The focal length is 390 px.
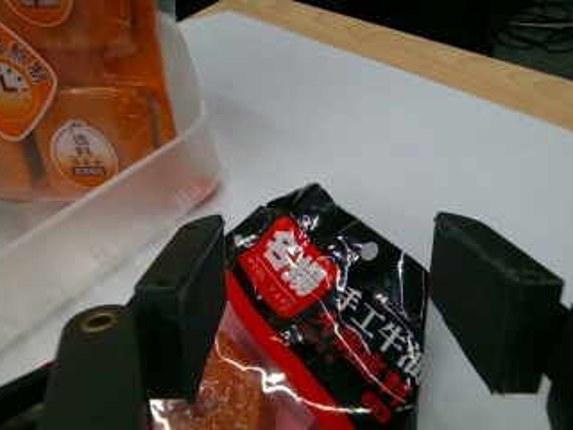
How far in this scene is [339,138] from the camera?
0.24 m

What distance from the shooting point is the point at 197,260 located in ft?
0.26

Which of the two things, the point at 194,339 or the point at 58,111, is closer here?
the point at 194,339

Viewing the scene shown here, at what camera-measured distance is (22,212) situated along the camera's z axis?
0.838ft

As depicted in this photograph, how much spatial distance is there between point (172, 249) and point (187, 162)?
0.408 feet

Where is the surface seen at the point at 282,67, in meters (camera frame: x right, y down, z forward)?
(-0.003, -0.120, 0.316)

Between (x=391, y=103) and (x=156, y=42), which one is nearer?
(x=156, y=42)

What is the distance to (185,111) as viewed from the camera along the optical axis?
205 millimetres

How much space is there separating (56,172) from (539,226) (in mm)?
245

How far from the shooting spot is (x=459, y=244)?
0.09 m

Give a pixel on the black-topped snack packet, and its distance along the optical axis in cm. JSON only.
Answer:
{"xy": [321, 296], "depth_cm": 15.9}

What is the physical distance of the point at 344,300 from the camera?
0.15 metres

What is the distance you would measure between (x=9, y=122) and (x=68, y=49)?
0.05m

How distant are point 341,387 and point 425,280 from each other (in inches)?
1.94

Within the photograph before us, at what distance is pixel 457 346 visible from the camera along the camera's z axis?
0.15m

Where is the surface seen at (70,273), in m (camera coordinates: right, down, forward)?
(-0.105, 0.028, 0.191)

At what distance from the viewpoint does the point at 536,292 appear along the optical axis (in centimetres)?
6.7

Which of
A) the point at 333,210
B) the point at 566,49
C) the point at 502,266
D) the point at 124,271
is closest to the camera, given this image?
the point at 502,266
